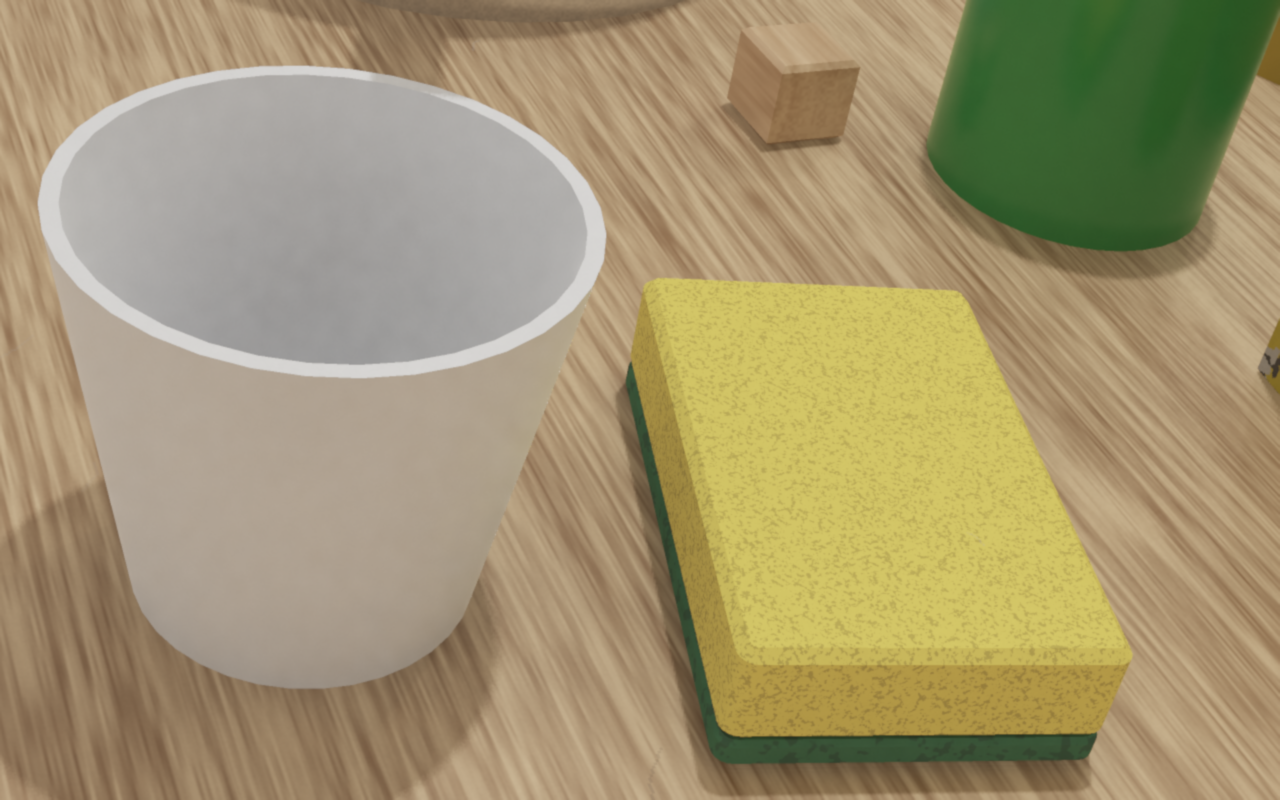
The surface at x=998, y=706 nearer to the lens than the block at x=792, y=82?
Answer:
yes
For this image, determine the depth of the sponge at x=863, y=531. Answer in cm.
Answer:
The sponge at x=863, y=531 sits about 34.6 cm away.
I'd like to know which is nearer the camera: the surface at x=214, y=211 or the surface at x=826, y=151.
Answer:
It looks like the surface at x=214, y=211 is nearer.
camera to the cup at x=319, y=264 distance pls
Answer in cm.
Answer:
It's about 35.8 cm away.
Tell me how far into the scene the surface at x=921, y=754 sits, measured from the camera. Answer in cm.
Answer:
34.0 cm or so.
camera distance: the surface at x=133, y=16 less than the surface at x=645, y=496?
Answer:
no
